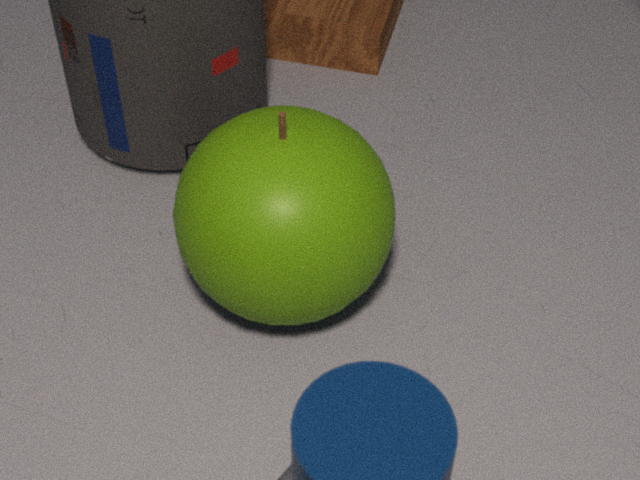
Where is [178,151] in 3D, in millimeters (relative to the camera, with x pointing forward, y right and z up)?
(413, -59, 37)

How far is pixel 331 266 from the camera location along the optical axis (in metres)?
0.33

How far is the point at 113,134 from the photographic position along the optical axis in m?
0.41

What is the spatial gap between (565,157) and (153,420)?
0.21 m

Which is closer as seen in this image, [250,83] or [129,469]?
[129,469]

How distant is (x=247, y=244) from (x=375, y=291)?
7.7cm

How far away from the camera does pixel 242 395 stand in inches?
13.74

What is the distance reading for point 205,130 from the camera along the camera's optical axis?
1.346 feet

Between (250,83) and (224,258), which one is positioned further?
(250,83)

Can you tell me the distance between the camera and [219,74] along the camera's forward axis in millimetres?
395

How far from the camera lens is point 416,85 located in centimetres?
47.0

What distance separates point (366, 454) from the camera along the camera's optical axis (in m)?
0.17

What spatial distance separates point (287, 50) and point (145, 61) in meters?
0.11

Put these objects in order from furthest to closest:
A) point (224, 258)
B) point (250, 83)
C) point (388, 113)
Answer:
point (388, 113)
point (250, 83)
point (224, 258)

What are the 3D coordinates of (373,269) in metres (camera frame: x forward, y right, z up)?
(0.343, 0.018, -0.010)

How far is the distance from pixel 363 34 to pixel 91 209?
0.15 m

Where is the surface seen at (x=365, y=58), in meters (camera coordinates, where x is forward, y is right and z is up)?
(0.470, 0.021, 0.086)

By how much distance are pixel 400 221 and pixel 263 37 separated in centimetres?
9.6

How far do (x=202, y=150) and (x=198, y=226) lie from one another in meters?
0.03

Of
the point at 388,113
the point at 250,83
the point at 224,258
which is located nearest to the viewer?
the point at 224,258

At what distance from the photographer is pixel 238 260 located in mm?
325

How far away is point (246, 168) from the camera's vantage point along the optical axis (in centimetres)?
32.5
